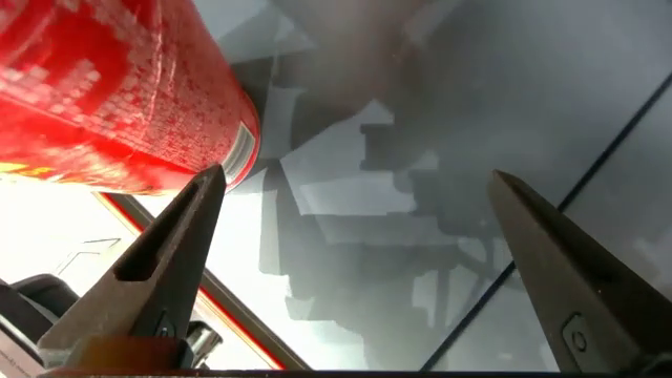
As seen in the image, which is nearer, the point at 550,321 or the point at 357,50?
the point at 550,321

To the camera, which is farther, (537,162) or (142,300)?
(537,162)

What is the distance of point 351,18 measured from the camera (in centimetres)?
21.4

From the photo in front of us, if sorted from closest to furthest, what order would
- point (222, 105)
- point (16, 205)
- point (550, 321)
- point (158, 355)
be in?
point (158, 355)
point (550, 321)
point (222, 105)
point (16, 205)

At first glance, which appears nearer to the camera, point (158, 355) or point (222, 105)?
point (158, 355)

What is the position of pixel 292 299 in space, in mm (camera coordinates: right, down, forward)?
(-23, 60, 187)

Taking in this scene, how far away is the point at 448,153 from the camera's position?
0.207 metres

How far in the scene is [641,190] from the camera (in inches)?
8.44

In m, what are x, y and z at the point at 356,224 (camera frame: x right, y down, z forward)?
(0.012, 0.020, 0.195)

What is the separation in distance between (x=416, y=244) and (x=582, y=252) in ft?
0.379

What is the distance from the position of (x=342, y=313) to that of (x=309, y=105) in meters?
0.120

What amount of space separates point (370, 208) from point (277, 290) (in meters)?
0.068

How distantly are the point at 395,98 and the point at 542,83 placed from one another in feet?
0.322

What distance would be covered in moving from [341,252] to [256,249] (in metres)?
0.047

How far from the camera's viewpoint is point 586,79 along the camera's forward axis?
0.223 meters

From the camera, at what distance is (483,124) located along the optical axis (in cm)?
21.2

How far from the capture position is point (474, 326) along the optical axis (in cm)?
19.3

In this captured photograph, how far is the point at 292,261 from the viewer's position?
18.9 cm

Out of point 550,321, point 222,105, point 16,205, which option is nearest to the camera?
point 550,321

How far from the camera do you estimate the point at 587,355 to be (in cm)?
7.4

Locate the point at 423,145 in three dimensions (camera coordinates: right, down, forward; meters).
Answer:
(0.053, -0.026, 0.206)

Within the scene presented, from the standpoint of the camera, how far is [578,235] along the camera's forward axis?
3.42 inches

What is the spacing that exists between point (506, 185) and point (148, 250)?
0.105 meters
